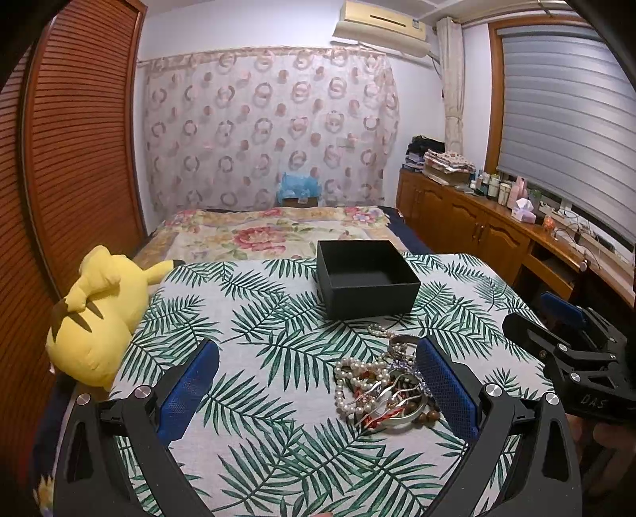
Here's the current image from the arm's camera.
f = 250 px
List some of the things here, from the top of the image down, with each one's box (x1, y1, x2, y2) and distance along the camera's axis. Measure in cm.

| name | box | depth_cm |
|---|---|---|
| patterned curtain | [144, 47, 399, 217] | 169.5 |
| blue plastic bag | [277, 172, 322, 204] | 202.8 |
| wooden cabinet | [396, 175, 417, 227] | 215.3 |
| pink bottle | [507, 177, 525, 209] | 111.9 |
| wooden cabinet | [412, 181, 446, 253] | 181.8 |
| wooden cabinet | [444, 196, 485, 255] | 143.3 |
| wooden cabinet | [477, 216, 530, 285] | 111.3 |
| black box | [317, 240, 421, 319] | 41.3 |
| white pearl necklace | [334, 358, 390, 416] | 26.1 |

